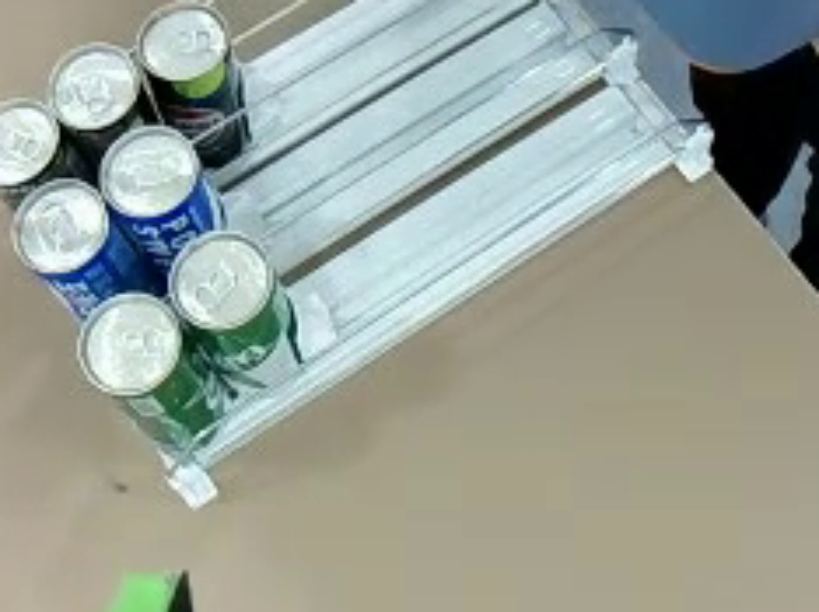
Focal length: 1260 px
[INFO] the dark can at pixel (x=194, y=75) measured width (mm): 50
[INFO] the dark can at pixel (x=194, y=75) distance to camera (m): 0.665
